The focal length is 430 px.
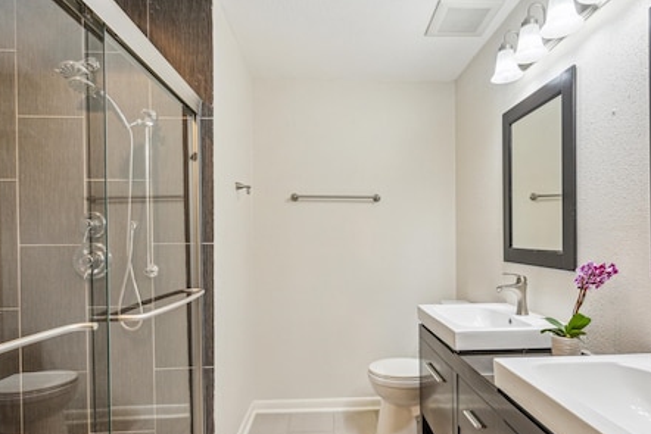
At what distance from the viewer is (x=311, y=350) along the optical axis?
118 inches

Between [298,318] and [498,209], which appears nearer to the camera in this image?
[498,209]

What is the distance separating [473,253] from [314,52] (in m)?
1.62

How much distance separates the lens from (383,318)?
9.90ft

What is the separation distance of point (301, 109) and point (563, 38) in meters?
1.78

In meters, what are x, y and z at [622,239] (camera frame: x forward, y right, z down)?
(1.36, 0.97, 0.07)

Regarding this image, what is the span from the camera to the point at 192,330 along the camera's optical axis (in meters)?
2.00

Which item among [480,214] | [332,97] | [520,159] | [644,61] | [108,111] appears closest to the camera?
[644,61]

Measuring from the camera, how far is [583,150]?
5.23 feet

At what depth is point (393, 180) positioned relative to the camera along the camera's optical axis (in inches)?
122

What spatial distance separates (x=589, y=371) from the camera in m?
1.09

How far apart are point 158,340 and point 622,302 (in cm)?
174

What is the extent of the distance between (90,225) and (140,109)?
509 millimetres

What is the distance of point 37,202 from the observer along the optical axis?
5.33ft

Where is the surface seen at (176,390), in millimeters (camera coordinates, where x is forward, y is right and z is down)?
(1878, -664, 779)

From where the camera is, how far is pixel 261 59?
286 cm

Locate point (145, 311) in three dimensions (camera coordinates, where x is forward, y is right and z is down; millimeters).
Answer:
(1660, -695, 369)

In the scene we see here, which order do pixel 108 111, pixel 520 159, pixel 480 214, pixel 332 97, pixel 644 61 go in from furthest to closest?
pixel 332 97, pixel 480 214, pixel 520 159, pixel 108 111, pixel 644 61

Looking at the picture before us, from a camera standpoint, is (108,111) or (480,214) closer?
(108,111)

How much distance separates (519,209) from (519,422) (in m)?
1.35

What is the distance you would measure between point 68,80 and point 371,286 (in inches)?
84.9

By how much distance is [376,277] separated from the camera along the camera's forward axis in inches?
120
